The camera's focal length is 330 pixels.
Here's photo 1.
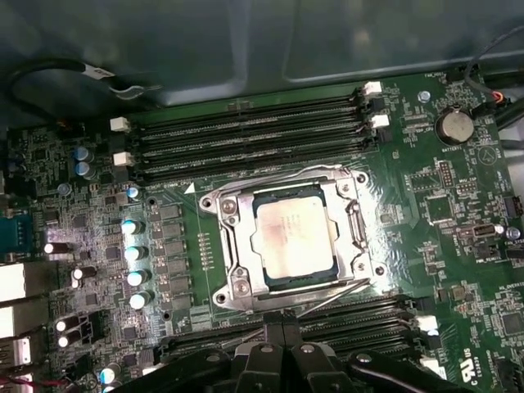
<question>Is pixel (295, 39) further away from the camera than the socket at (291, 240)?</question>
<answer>Nope</answer>
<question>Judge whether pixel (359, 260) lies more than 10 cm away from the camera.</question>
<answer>Yep</answer>
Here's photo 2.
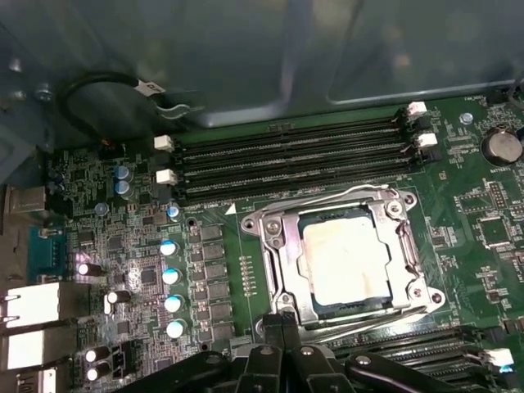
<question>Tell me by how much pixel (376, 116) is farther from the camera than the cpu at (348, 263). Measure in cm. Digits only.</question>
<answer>3.1</answer>
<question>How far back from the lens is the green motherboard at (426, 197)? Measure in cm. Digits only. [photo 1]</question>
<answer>19.9</answer>
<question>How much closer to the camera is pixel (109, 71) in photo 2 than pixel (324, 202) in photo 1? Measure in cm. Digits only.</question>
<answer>4.7</answer>
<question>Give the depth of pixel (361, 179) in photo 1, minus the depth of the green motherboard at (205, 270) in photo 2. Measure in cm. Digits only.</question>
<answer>2.9</answer>
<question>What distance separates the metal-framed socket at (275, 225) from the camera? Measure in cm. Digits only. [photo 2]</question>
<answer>17.8</answer>
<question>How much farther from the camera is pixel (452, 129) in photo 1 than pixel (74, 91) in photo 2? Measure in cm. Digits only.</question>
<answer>5.7</answer>
